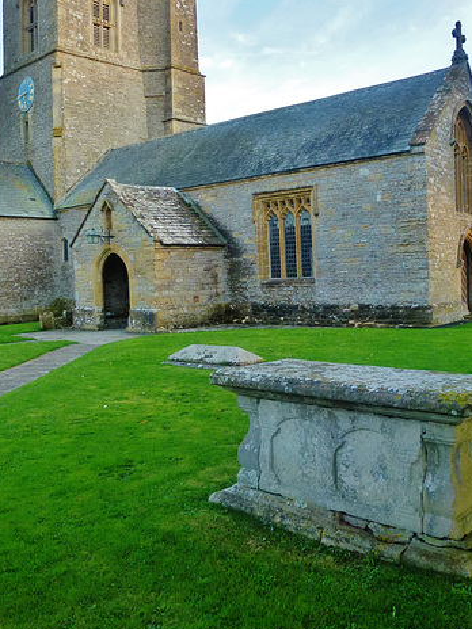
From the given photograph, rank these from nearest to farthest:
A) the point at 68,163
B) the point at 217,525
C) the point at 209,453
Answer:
the point at 217,525, the point at 209,453, the point at 68,163

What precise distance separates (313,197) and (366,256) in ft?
9.63

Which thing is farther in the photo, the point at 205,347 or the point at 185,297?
the point at 185,297

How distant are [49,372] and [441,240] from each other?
12.9 meters

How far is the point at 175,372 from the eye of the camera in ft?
37.7

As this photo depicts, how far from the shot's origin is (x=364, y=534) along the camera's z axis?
14.0 ft

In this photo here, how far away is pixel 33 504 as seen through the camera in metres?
5.24

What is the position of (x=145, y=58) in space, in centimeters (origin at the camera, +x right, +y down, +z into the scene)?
(-550, -1560, 3434)

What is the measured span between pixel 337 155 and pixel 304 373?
53.8 ft

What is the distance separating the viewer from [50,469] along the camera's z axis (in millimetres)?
6143

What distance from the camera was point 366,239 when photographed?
19.1 meters

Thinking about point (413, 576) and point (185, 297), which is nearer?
point (413, 576)

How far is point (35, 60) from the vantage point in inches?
1240

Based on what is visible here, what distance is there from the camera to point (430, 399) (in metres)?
3.74

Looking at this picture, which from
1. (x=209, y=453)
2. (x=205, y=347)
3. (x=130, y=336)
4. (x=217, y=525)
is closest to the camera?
(x=217, y=525)

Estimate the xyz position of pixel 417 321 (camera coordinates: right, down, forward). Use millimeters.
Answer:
(5647, 215, 18192)

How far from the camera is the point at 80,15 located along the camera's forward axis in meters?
31.2

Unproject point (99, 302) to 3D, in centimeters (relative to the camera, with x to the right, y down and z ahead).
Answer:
(-536, -47, 2267)

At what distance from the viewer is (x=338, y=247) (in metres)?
19.9

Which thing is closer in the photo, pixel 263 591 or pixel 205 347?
pixel 263 591

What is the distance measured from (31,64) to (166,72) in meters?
7.71

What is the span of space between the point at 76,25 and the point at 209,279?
18.8 meters

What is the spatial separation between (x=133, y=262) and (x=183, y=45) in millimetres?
20247
